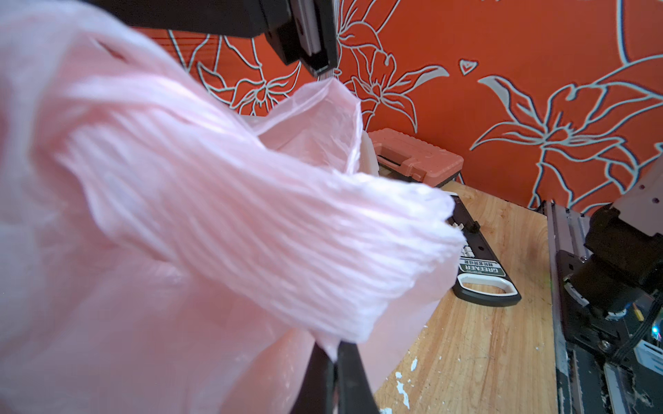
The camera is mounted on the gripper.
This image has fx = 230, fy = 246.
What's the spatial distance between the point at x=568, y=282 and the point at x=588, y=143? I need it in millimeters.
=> My estimate is 345 mm.
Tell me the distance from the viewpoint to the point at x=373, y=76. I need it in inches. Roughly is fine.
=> I'd estimate 29 in.
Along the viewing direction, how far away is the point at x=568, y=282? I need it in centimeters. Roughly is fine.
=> 37 cm from the camera.
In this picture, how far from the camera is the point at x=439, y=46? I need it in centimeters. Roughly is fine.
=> It's about 62 cm away.
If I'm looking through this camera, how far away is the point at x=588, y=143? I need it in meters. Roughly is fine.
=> Roughly 0.52 m from the viewpoint.
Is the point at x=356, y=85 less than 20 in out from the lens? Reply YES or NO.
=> NO
